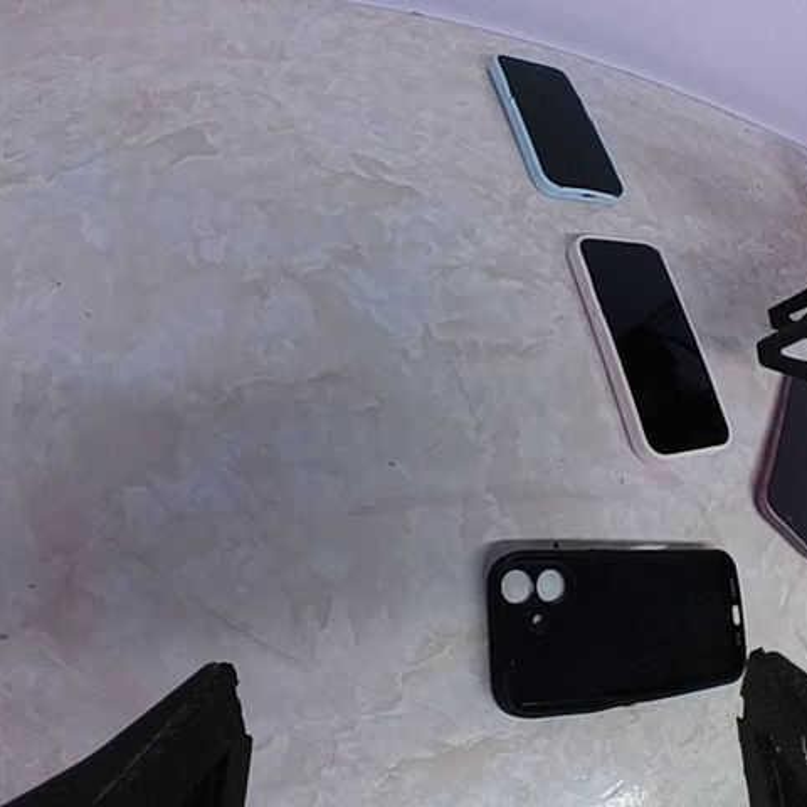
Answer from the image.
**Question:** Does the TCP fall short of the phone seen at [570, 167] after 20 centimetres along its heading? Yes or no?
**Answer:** yes

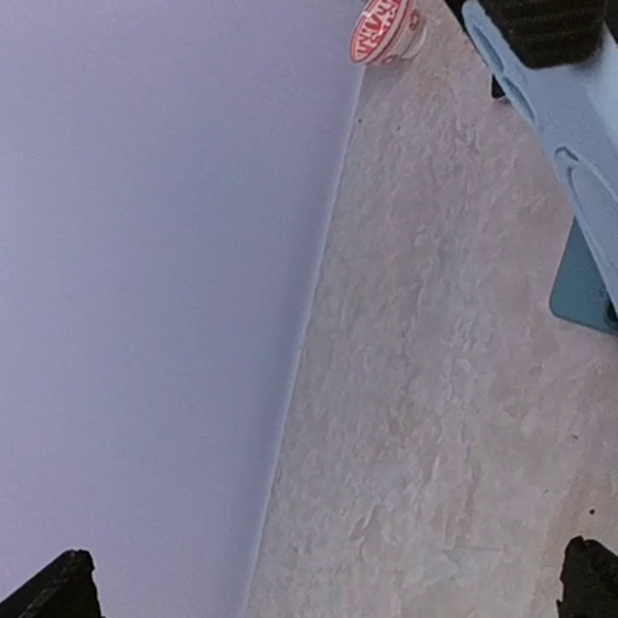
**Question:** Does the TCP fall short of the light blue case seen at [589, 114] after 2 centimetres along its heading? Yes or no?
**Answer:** yes

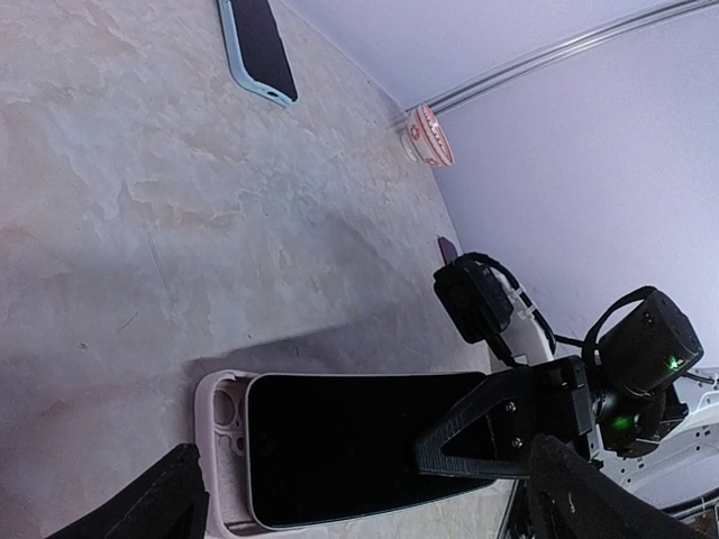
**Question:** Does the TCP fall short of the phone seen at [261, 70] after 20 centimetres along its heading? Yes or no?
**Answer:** yes

